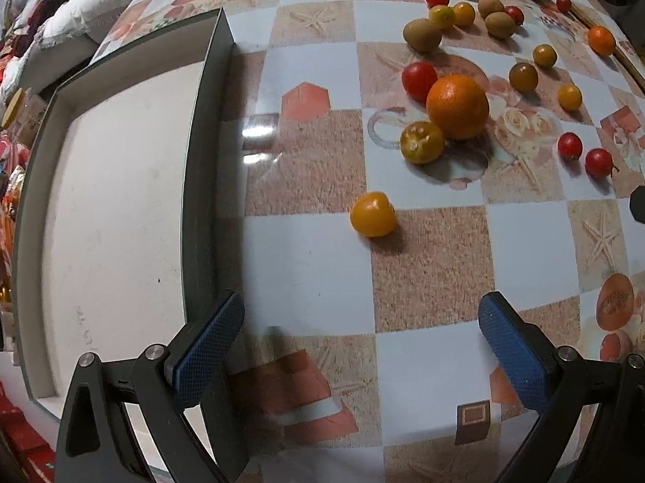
If you set the small yellow tomato at column 373, row 217 next to the big orange at column 457, row 104 on a table, which would be smaller?
=> The small yellow tomato
vertically in the picture, does the small yellow tomato at column 373, row 217 go down or up to reach the big orange at column 457, row 104?
=> Up
The location of the red tomato at column 419, row 75: how do I move the big orange at column 457, row 104 there, using the camera's left/right, up/down and forward/back?
=> Left: 1.5cm, up: 2.6cm and forward: 2.0cm
